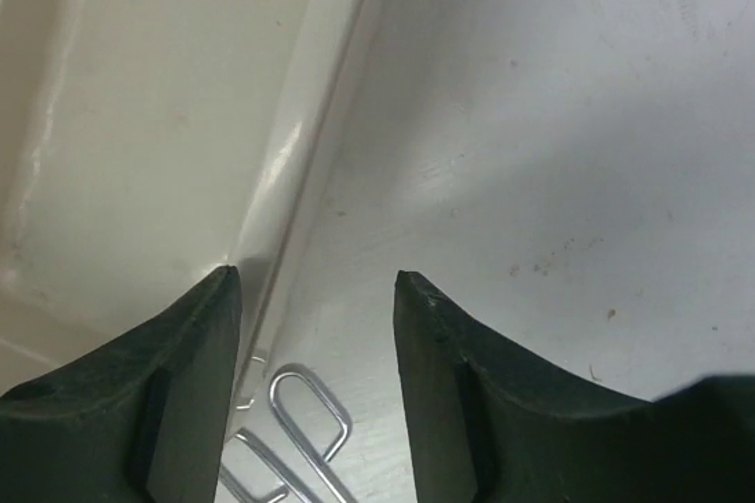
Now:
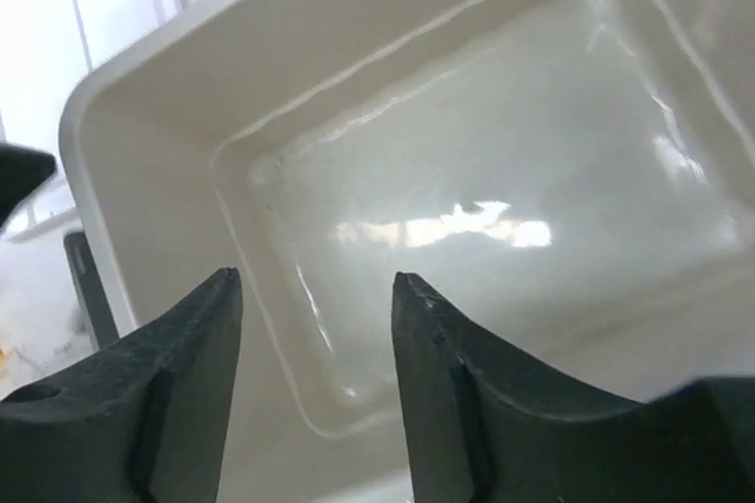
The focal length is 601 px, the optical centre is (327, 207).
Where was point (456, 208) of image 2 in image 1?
hidden
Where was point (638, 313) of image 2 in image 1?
hidden
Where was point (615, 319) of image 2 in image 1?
hidden
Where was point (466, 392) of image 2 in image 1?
on the gripper
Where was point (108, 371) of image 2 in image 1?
on the gripper
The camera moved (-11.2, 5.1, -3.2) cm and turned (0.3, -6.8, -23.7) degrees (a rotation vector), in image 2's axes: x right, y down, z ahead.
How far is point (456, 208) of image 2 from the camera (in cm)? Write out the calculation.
Match in image 1: hidden, so can't triangulate
Depth ≈ 35.0 cm
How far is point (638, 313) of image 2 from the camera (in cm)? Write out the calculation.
Match in image 1: hidden, so can't triangulate
Depth ≈ 31.3 cm
